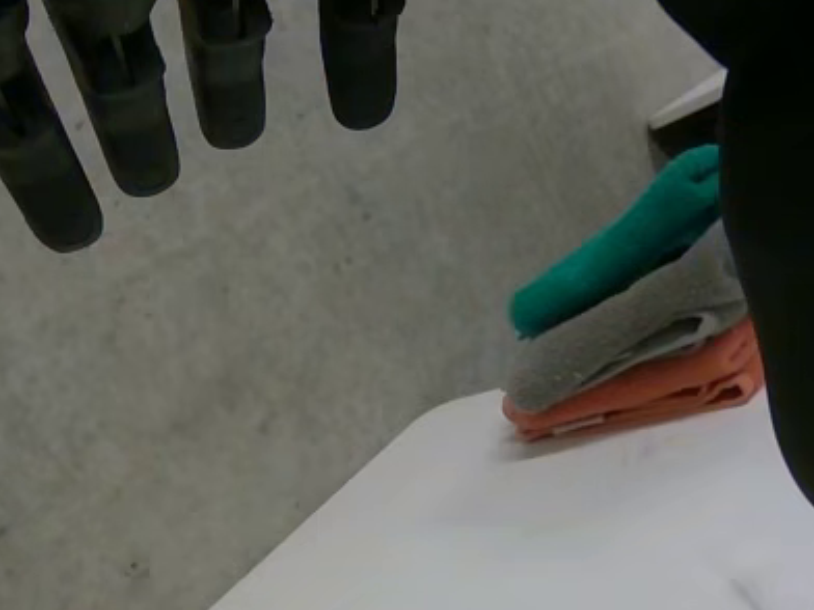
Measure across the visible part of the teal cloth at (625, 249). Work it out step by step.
Actual size ~ 4.6 cm
Opposite edges: (606, 227), (645, 273)
Size in pixels = sqrt((645 - 606)**2 + (273 - 227)**2) = 60 px
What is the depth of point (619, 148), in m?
1.568
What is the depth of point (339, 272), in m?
0.967
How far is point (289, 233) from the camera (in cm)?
92.1
